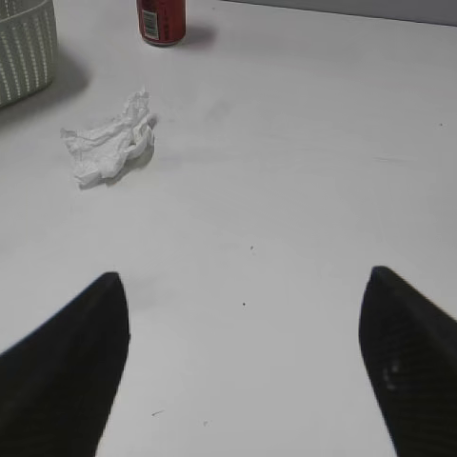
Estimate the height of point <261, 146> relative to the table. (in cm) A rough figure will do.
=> 0 centimetres
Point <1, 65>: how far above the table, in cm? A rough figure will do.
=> 5 centimetres
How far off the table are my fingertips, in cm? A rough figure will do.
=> 21 centimetres
